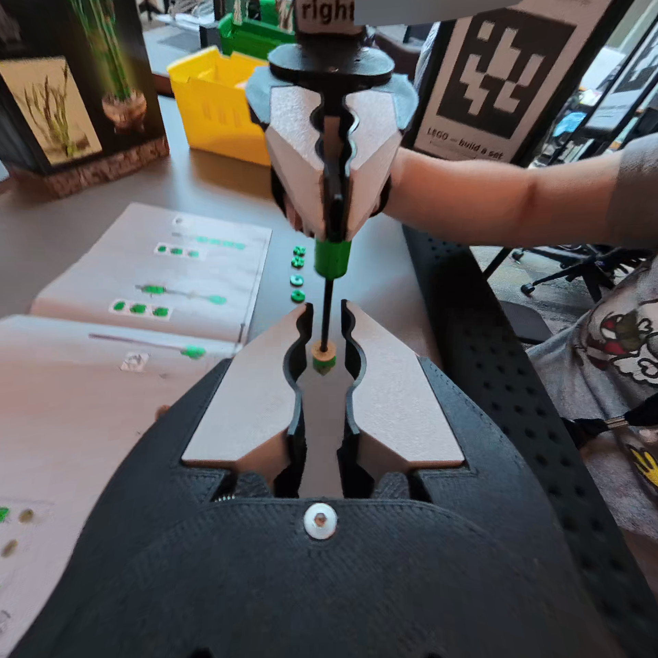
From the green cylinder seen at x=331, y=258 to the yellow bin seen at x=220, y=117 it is 46.8 cm.
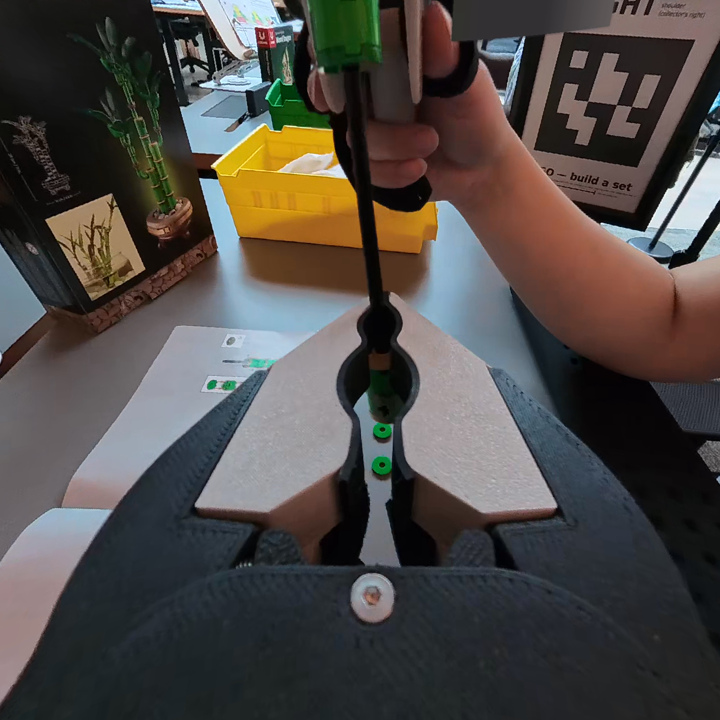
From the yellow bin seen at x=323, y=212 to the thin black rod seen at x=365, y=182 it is 42.5 cm.
